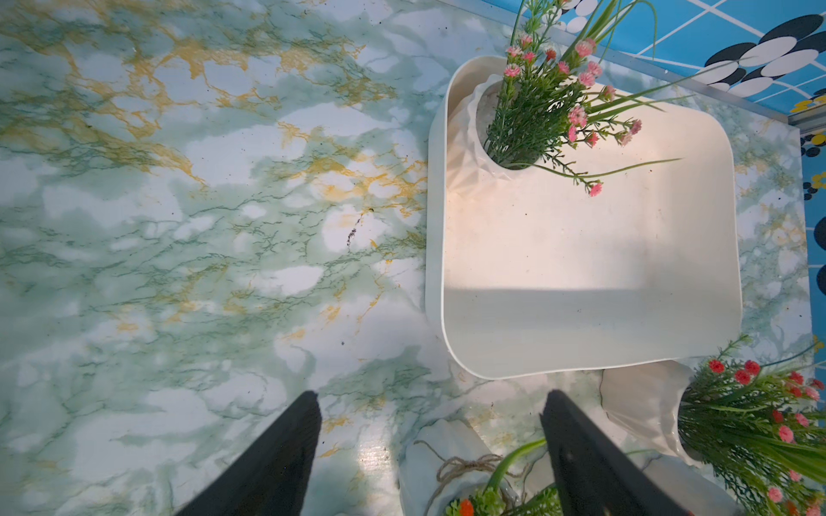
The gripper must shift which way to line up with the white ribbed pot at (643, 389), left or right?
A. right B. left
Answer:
A.
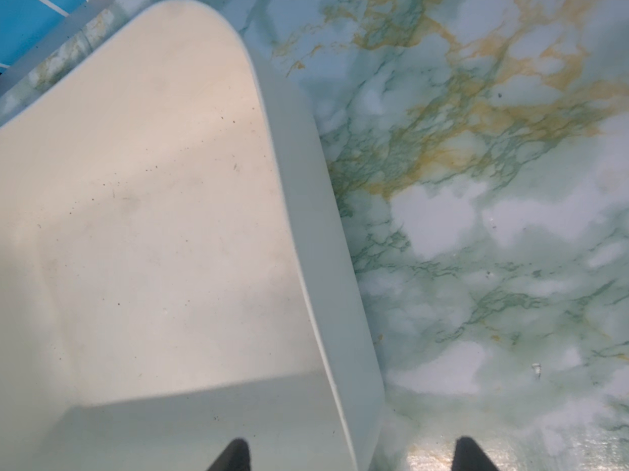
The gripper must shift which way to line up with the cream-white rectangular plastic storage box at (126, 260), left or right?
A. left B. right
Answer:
A.
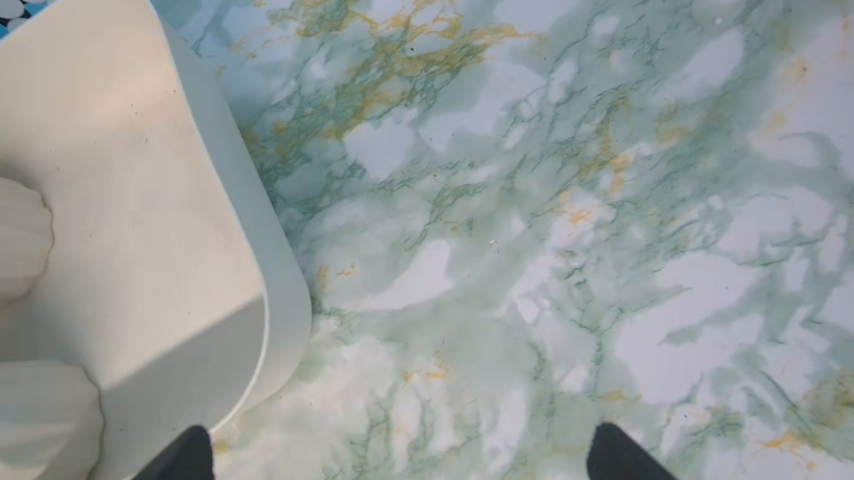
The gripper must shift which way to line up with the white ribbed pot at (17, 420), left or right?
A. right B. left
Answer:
B.
